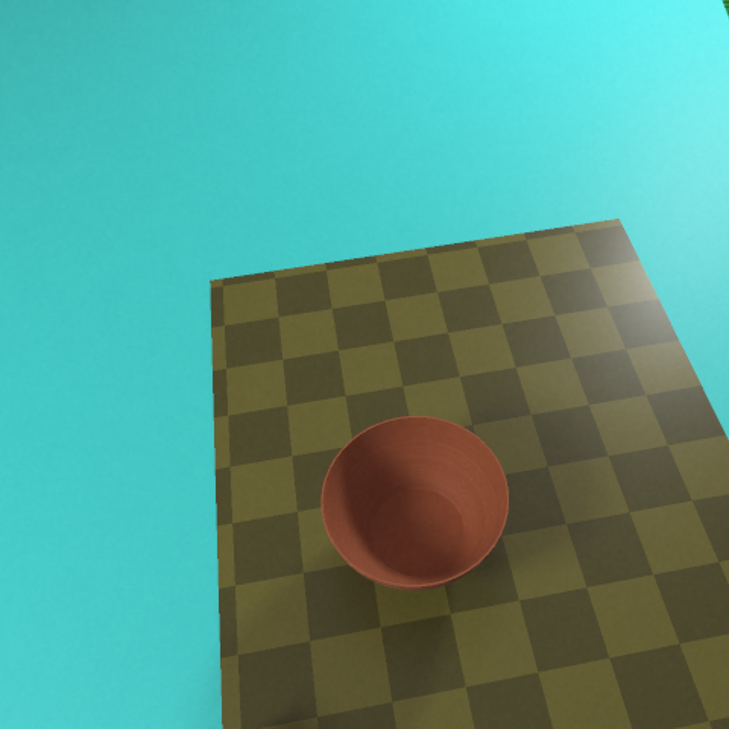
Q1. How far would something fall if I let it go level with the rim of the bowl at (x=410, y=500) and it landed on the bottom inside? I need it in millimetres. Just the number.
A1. 47

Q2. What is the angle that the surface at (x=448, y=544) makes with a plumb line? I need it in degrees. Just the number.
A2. 90

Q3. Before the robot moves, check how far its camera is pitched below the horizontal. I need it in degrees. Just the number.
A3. 53

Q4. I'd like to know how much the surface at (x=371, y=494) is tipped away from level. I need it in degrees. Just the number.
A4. 55

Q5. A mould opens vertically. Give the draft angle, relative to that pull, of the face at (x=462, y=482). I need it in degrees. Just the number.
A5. 32

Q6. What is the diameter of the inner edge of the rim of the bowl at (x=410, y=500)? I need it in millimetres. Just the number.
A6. 100

